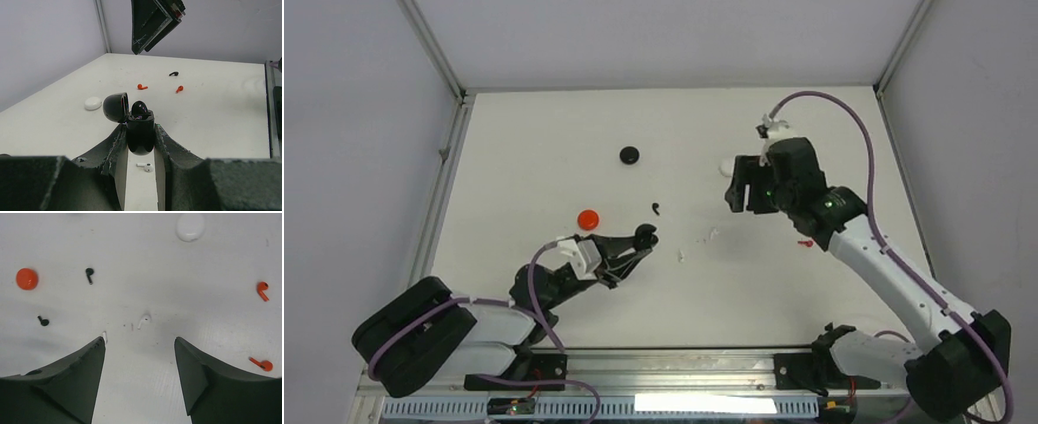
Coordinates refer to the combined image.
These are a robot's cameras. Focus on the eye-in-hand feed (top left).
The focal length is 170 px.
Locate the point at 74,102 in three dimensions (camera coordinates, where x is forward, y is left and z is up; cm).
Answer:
(53.0, 20.6, 1.6)

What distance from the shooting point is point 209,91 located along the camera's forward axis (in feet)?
1.63

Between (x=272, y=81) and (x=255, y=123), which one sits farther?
(x=272, y=81)

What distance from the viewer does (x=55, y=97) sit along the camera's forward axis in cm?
56.7

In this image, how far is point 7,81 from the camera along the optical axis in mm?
548

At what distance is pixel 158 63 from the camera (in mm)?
706

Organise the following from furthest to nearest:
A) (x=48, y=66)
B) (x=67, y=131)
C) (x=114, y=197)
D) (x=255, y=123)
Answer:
(x=48, y=66)
(x=67, y=131)
(x=255, y=123)
(x=114, y=197)

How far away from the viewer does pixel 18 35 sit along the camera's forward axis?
0.55 metres

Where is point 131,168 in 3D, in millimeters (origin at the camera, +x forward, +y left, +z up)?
(317, 18, -113)

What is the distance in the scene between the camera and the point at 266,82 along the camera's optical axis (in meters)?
0.51

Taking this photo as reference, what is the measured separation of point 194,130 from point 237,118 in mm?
111

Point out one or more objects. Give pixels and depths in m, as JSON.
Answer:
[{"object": "black charging case", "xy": [141, 132], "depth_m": 0.121}]

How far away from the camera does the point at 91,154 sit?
0.266 feet

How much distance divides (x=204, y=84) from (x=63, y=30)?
579 millimetres

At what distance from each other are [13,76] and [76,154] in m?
0.40

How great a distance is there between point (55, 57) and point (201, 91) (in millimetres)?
562

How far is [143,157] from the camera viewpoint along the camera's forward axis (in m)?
0.33

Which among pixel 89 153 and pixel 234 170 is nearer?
pixel 234 170
